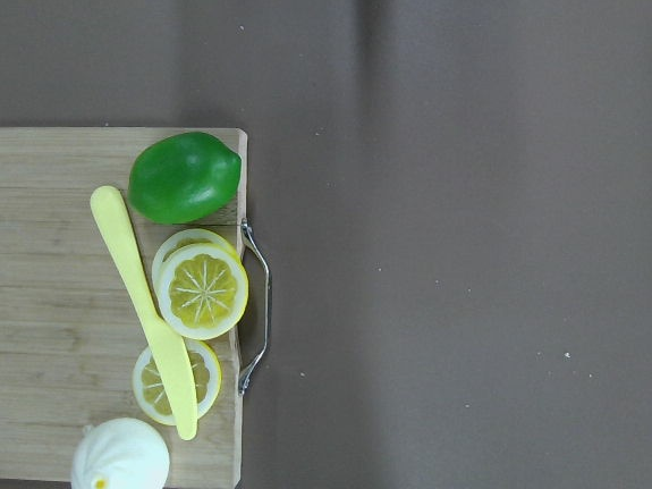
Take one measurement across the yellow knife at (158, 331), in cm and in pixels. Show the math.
Actual size ~ 16.9 cm
Opposite edges: (102, 186), (197, 428)
Size in pixels = sqrt((197 - 102)**2 + (428 - 186)**2) = 260 px
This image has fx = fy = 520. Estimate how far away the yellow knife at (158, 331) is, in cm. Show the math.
Depth = focal length * actual size / size in pixels = 520 * 16.9 / 260 = 33.8 cm
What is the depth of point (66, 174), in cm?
35.3
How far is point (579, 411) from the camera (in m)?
0.345
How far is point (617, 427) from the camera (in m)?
0.343
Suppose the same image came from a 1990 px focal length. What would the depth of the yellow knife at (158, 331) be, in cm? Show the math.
Depth = focal length * actual size / size in pixels = 1990 * 16.9 / 260 = 129.3 cm
